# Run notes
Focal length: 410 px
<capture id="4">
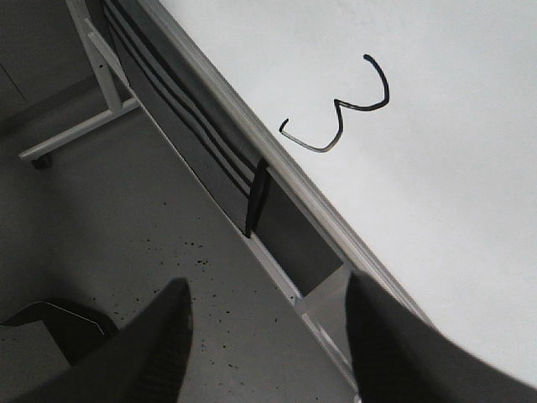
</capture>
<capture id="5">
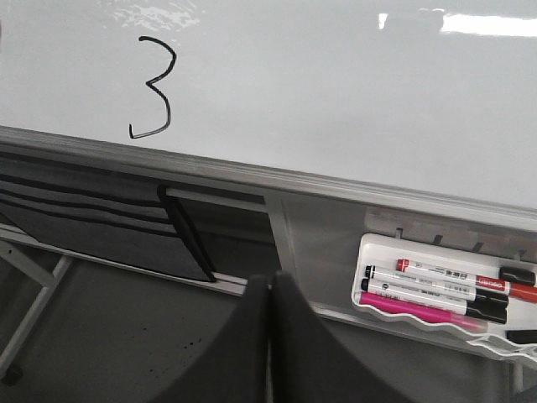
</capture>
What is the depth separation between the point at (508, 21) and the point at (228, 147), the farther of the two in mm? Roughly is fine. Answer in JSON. {"result_mm": 101}
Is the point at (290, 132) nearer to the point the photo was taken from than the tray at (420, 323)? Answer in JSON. {"result": true}
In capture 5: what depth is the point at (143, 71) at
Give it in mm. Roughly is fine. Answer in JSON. {"result_mm": 365}
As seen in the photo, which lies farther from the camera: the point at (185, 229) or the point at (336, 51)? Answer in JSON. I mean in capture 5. {"result": "point at (185, 229)"}
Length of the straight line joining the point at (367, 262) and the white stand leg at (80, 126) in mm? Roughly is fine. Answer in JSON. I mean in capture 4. {"result_mm": 1095}
